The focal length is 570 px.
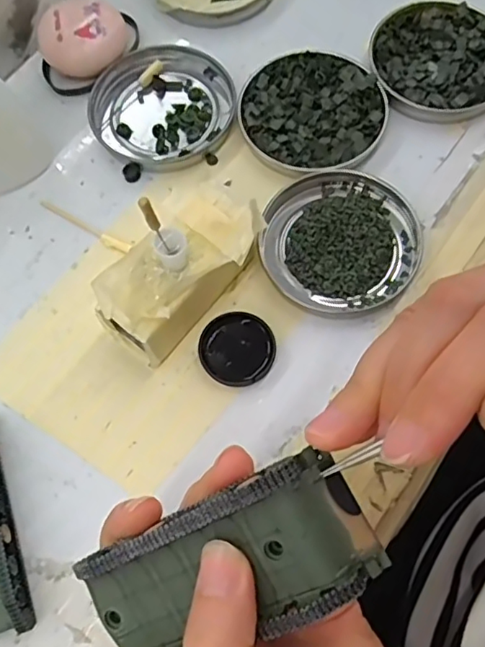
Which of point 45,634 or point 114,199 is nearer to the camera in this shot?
point 45,634

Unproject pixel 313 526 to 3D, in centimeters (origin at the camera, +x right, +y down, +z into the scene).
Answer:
(2.1, 5.9, 16.1)

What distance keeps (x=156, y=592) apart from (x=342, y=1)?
14.09 inches

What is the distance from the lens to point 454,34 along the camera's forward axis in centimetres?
33.8

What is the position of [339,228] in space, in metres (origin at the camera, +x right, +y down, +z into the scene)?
(0.049, -0.047, 0.291)

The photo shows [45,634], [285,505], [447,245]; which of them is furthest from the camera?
[447,245]

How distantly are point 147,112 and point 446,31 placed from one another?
0.582ft

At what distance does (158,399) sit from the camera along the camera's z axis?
0.887 ft

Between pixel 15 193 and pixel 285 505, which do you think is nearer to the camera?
pixel 285 505

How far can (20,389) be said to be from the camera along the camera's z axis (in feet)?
0.899

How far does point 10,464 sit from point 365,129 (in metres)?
0.246

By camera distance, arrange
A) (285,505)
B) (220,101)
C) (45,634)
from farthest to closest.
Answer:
(220,101), (45,634), (285,505)

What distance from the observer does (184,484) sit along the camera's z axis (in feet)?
0.828

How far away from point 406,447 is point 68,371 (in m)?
0.185

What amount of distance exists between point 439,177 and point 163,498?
0.715 feet

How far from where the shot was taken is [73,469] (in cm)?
25.9

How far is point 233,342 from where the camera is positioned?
0.912 feet

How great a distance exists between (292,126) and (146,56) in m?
0.099

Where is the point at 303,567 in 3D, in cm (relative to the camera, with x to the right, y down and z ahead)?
(1.8, 7.1, 16.2)

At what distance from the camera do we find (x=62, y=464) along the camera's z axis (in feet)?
0.853

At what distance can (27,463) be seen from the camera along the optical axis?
261 millimetres

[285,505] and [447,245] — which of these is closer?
[285,505]

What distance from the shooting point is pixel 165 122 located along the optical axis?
1.072ft
